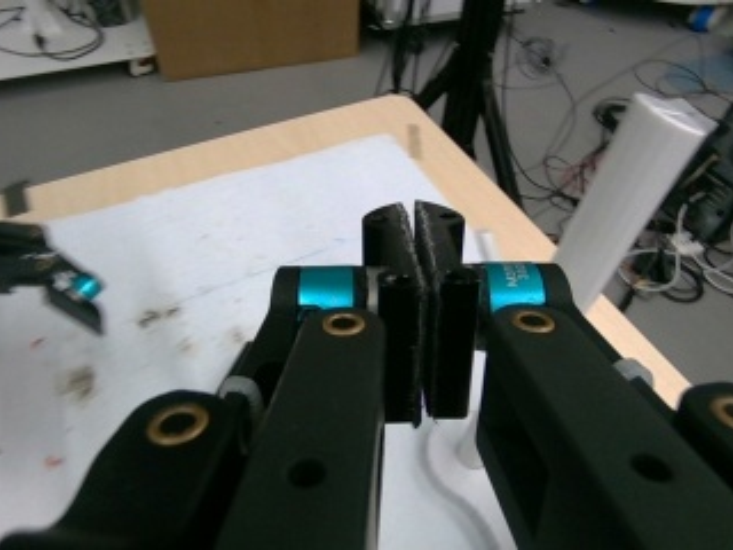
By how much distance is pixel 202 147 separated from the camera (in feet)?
1.79

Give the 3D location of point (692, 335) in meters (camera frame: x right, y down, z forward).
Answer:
(0.775, 0.144, 1.173)

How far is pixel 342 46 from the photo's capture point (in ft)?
6.13

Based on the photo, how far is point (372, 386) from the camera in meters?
0.06

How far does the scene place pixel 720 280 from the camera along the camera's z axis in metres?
1.28

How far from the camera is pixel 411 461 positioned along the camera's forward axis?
322 millimetres

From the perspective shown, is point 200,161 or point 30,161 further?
point 30,161

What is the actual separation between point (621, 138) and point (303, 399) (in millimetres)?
135

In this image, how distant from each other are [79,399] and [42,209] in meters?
0.23

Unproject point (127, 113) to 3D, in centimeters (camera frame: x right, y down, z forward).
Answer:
(-79.3, -53.5, 164.2)

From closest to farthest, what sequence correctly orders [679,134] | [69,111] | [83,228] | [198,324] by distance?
[679,134] < [198,324] < [83,228] < [69,111]

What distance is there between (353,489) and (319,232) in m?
0.41

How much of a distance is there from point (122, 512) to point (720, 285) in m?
1.54

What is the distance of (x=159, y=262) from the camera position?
0.42 m

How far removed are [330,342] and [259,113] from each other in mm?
1726

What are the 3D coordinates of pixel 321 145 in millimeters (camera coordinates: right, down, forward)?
(-50, -143, 552)

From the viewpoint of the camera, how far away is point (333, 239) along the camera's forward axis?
1.457 ft

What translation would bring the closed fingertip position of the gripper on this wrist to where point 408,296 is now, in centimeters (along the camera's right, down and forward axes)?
(-0.2, -0.3, -2.4)

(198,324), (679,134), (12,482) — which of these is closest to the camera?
(679,134)

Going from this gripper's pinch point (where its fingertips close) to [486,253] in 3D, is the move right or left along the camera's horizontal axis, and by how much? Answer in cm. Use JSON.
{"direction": "right", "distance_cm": 9.8}

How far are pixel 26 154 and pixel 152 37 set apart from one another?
0.55 m

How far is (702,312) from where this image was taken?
121.5 cm

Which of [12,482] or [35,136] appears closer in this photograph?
[12,482]

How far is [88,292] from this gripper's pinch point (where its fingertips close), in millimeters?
239

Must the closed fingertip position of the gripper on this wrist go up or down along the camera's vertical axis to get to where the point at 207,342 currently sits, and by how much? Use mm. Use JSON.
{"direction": "down", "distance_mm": 44}

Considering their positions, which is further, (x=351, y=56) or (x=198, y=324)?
(x=351, y=56)

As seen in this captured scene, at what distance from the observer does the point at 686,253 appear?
1.32 m
